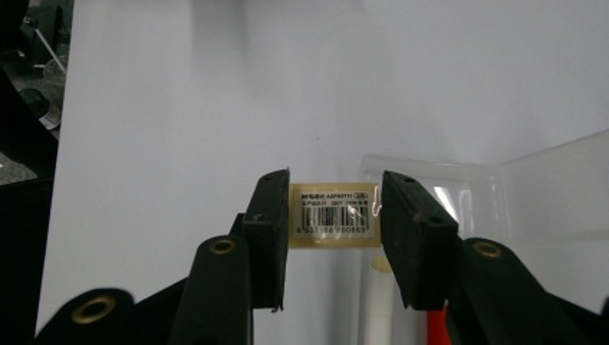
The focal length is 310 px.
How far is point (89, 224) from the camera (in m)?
0.18
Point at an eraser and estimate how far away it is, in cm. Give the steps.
Position in the image: (333, 216)
Endpoints: (334, 183), (334, 247)
Apparent size = 247 - 183 = 64 px
Actual size: about 1.8 cm
Distance = focal length * actual size / apparent size = 310 * 1.8 / 64 = 8.7 cm
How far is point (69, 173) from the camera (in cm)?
18.8
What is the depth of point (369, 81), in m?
0.21
